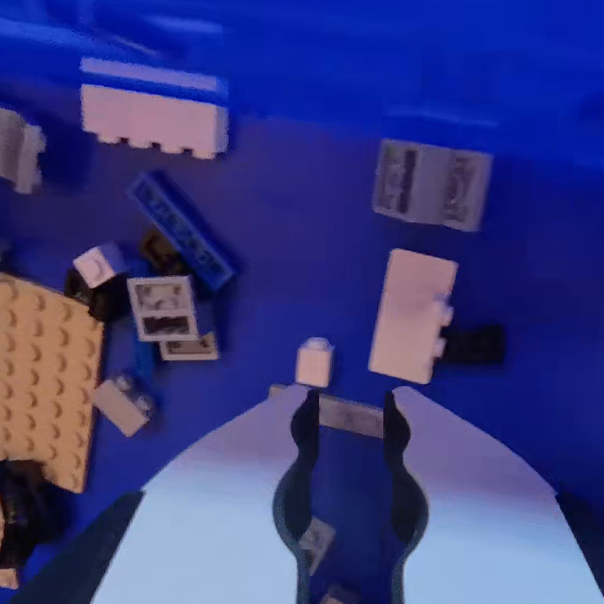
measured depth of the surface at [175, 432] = 18 centimetres.
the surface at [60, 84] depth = 16 centimetres.
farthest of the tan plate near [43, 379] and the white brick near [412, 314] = The tan plate.
